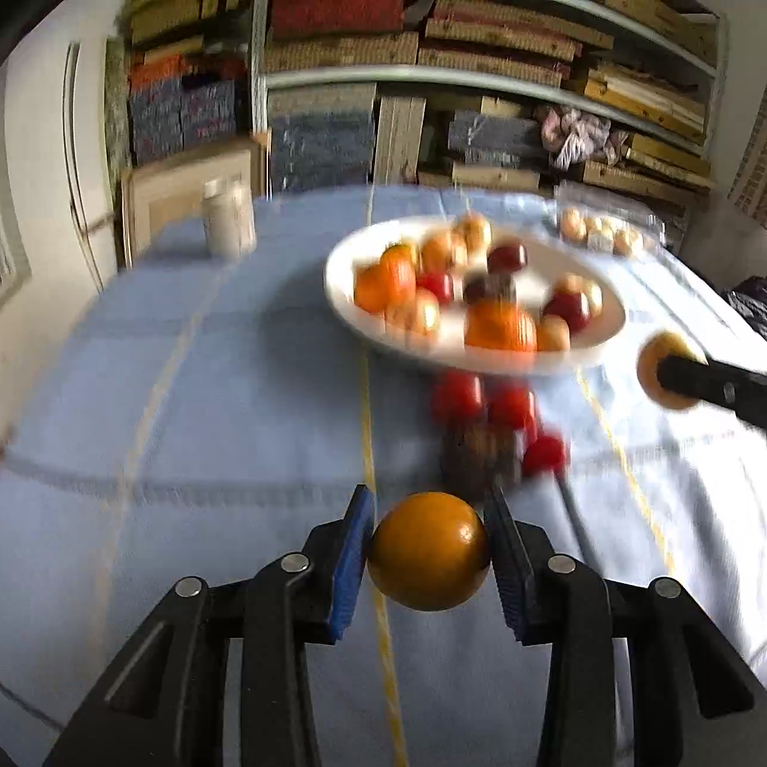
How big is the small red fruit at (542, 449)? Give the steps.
Real size ≈ 2.0 cm
Endpoints: (540, 434), (546, 472)
Size in the image = √((546 − 540)² + (472 − 434)²) = 38 px
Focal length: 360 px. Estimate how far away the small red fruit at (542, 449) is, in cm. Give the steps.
Depth = focal length × real size ÷ size in the image = 360 × 2.0 ÷ 38 = 18.9 cm
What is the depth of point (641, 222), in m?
0.45
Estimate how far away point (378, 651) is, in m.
0.13
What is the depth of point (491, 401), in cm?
20.2
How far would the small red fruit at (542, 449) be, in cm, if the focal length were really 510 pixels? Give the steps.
Depth = focal length × real size ÷ size in the image = 510 × 2.0 ÷ 38 = 26.8 cm
